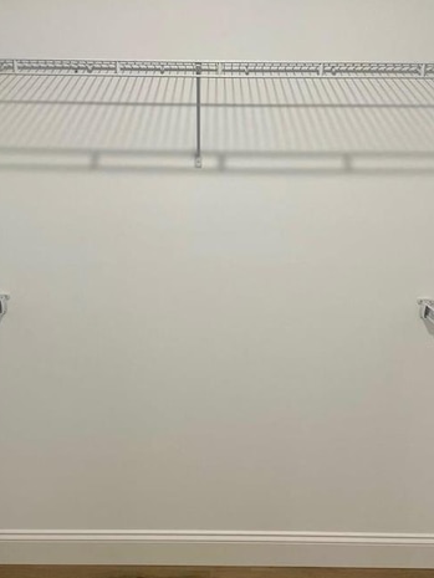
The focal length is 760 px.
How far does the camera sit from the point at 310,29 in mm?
2601

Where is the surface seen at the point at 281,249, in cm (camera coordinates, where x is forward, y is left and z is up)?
(273, -23, 14)

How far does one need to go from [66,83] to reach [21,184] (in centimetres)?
38

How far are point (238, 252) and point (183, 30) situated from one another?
775 mm

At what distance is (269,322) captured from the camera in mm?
2779

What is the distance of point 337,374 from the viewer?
9.23 feet

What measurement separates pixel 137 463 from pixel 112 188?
1038mm

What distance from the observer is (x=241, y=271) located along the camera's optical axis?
9.00ft

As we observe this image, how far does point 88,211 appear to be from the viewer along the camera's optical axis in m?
2.70

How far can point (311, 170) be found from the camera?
2.68 meters

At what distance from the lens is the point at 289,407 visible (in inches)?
112

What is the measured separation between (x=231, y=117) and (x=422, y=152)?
673mm

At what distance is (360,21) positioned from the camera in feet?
8.52

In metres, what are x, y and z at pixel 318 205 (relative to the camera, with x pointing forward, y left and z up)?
(2.70, -0.36, 0.29)

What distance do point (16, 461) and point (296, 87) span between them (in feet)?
5.64

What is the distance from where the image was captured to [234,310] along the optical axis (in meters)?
2.77

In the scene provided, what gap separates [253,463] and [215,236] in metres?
0.88

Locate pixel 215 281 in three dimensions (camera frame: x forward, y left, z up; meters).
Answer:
(2.75, 0.00, 0.03)
